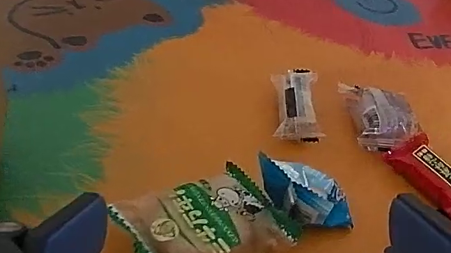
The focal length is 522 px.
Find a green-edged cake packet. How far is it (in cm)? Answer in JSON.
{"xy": [202, 229], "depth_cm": 23.0}
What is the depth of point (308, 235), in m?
0.26
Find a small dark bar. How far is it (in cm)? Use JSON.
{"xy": [297, 104], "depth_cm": 32.5}
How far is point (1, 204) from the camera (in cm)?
24.1
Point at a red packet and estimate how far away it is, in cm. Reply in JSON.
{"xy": [440, 174], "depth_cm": 29.2}
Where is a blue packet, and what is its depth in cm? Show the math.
Location: (304, 195)
Endpoints: (293, 219), (315, 169)
Size in pixels = sqrt((315 - 293)**2 + (219 - 169)**2) = 55 px
Real size ~ 2.7 cm
Distance from the camera = focal length * real size / size in pixels = 522 * 2.7 / 55 = 25.6 cm
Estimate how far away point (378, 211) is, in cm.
28.4
